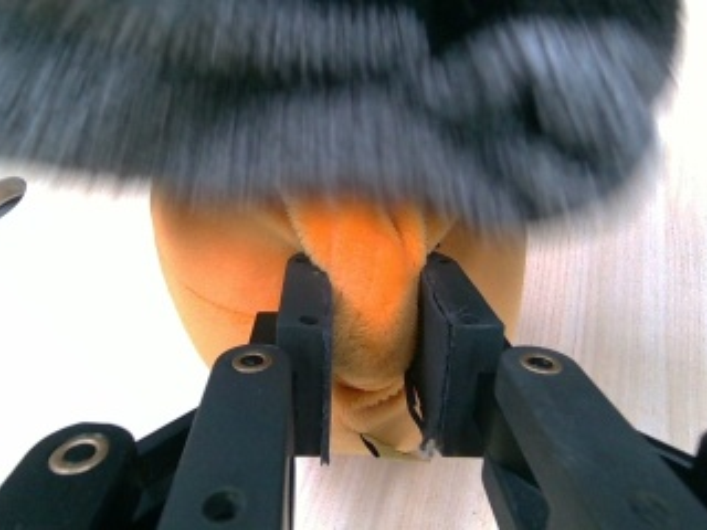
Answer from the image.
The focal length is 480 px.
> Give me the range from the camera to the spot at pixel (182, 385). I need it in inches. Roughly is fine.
Roughly 8 inches
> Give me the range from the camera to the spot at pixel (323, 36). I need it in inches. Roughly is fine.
Roughly 3 inches
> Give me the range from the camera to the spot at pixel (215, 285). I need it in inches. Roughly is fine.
Roughly 4 inches
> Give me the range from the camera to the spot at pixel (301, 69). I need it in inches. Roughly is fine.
Roughly 3 inches
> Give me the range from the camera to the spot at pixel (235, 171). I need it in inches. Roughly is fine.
Roughly 3 inches
